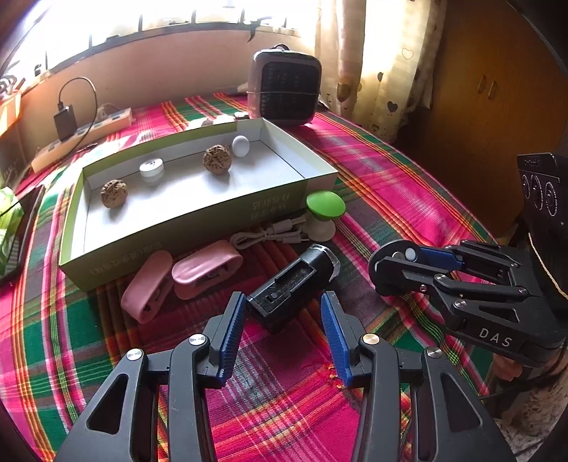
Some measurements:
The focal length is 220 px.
depth margin the grey heater near (284, 89) over the white egg-shaped ball near (240, 146) (m): 0.042
camera-to-spot at pixel (362, 161) distance (m): 0.296
depth of the black flashlight near (295, 284) (m): 0.128
viewer distance to the spot at pixel (328, 385) (m): 0.110
farther from lens, the shallow green box near (199, 217) or the small white jar near (152, 171): small white jar
the spot at pixel (257, 326) depth estimate (m): 0.130
viewer distance to the spot at pixel (114, 310) (m): 0.115
est. distance the white egg-shaped ball near (240, 146) to the grey heater near (284, 89) (m): 0.138
